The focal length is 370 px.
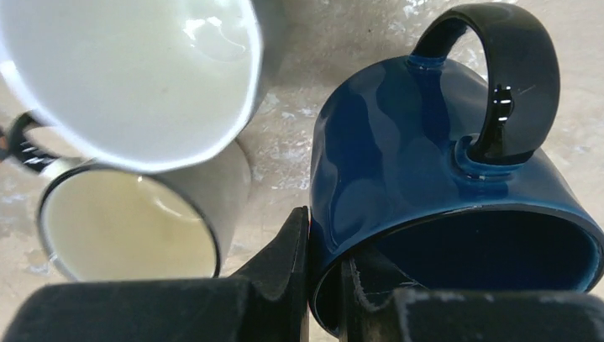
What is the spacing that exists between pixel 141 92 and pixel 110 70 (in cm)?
1.4

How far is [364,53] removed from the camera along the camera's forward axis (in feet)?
0.700

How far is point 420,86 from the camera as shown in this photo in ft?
0.371

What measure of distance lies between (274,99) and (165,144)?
0.109m

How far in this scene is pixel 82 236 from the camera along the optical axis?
19.9 cm

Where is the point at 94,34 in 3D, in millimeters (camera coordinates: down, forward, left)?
(-51, 141, 77)

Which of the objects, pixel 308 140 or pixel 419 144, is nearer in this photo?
pixel 419 144

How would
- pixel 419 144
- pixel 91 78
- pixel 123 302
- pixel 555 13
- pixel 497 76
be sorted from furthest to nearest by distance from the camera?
pixel 555 13 > pixel 91 78 > pixel 419 144 > pixel 497 76 > pixel 123 302

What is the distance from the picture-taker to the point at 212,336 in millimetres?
33

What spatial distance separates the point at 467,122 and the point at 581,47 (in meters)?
0.166

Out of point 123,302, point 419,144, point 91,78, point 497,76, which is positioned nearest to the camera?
point 123,302

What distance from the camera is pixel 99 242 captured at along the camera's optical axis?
0.682 ft

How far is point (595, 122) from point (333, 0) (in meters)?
0.181

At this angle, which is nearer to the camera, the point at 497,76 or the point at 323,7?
the point at 497,76

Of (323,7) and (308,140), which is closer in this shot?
(323,7)

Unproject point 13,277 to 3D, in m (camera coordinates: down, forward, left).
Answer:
(0.090, 0.323, 0.243)

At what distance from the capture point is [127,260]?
0.713 feet

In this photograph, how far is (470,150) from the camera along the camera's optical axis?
0.084 m

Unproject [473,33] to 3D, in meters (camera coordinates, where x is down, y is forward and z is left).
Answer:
(-0.079, 0.203, -0.099)

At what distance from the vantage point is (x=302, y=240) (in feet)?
0.324

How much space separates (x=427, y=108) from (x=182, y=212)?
21.8cm

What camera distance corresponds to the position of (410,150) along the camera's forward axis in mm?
95

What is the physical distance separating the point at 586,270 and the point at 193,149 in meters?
0.134
